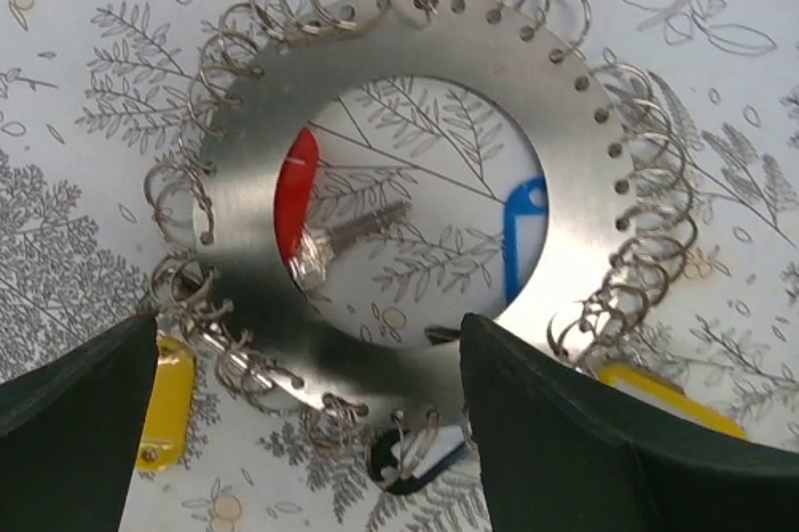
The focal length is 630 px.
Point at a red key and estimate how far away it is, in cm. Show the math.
Position in the image: (295, 185)
Edge pixels: (280, 252), (307, 130)
Span in the image = √((307 - 280)² + (252 - 130)²) = 125 px
Actual span ≈ 4.1 cm
Depth = focal length · actual span / span in the image = 630 · 4.1 / 125 = 20.7 cm
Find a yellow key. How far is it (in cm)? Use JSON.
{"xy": [163, 435], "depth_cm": 21.7}
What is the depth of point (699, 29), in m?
0.19
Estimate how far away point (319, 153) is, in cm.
20.5
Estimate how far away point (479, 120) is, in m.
0.20
